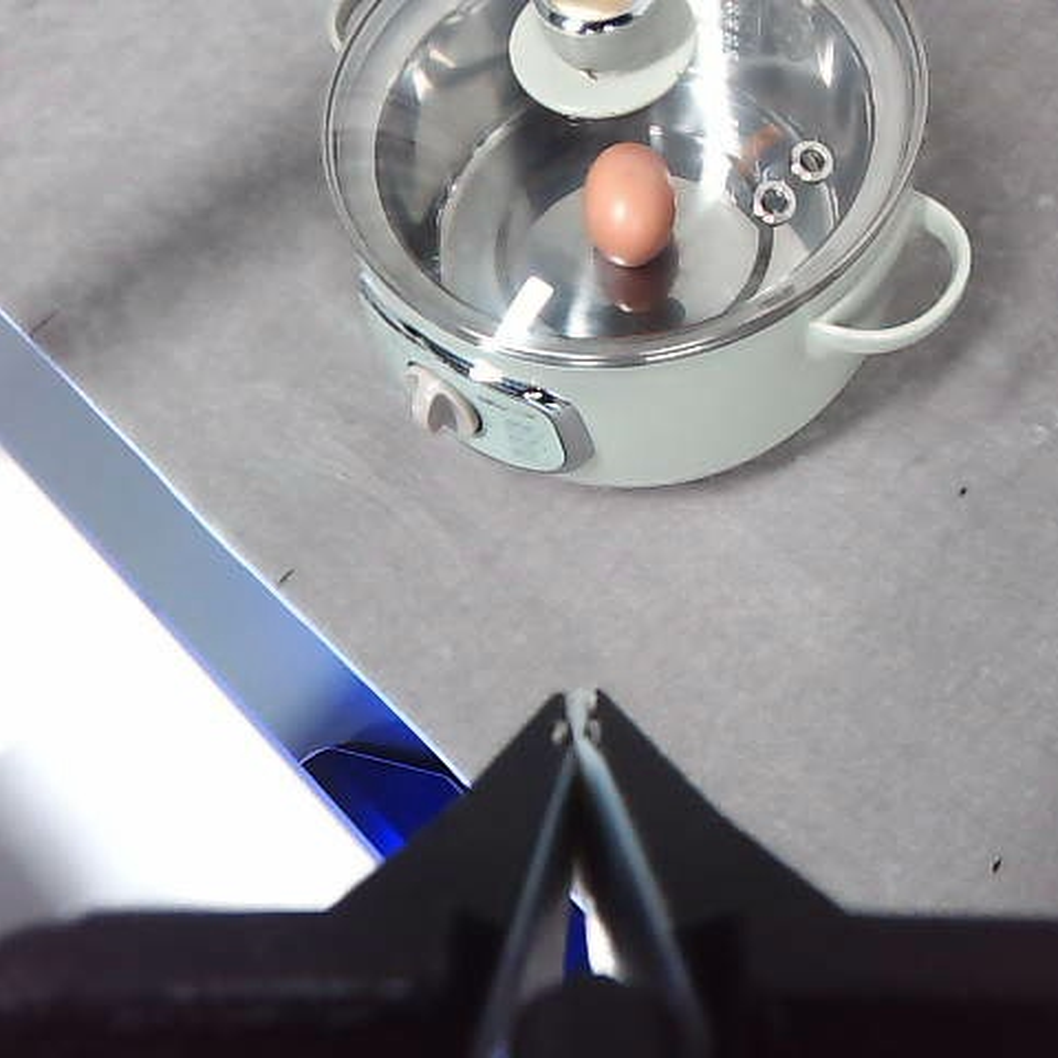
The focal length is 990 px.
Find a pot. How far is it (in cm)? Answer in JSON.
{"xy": [651, 422], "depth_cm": 39.7}
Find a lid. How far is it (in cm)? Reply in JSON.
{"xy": [739, 179], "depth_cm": 49.1}
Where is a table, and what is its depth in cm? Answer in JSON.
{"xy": [1003, 730], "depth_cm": 42.8}
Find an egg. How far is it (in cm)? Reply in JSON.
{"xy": [629, 199], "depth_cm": 43.8}
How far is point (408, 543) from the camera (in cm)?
49.3
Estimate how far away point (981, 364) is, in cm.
48.8
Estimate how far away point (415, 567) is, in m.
0.488
